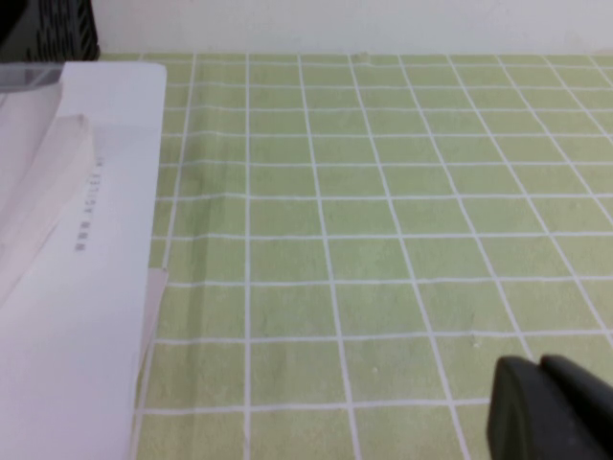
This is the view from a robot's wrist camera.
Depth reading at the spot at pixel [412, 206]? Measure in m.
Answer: 0.377 m
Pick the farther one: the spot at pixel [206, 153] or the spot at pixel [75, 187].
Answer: the spot at pixel [206, 153]
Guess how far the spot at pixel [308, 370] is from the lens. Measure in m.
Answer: 0.281 m
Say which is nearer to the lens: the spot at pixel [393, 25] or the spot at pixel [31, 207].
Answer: the spot at pixel [31, 207]
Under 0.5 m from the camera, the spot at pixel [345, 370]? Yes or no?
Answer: yes
